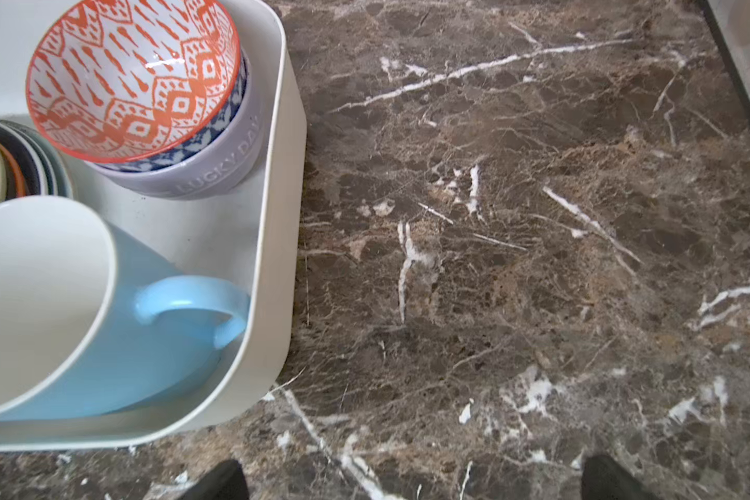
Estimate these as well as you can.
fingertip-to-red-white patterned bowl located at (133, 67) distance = 0.296 m
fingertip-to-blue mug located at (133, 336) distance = 0.122 m
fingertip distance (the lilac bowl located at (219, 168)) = 0.202 m
